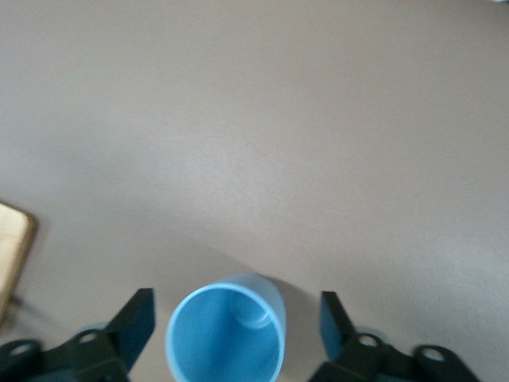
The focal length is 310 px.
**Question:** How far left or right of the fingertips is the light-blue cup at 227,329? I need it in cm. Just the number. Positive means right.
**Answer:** -1.7

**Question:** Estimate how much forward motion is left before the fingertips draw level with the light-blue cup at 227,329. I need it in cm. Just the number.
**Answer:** 10.7

